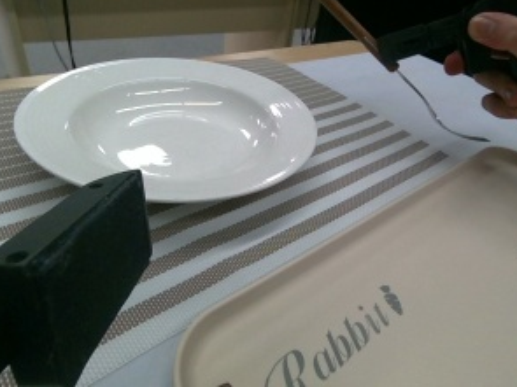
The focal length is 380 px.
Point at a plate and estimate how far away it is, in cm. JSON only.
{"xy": [193, 121], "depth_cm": 33.7}
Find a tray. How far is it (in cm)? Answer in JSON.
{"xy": [412, 303], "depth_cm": 22.2}
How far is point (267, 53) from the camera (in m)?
0.602
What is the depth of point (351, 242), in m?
0.250
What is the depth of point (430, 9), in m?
1.289
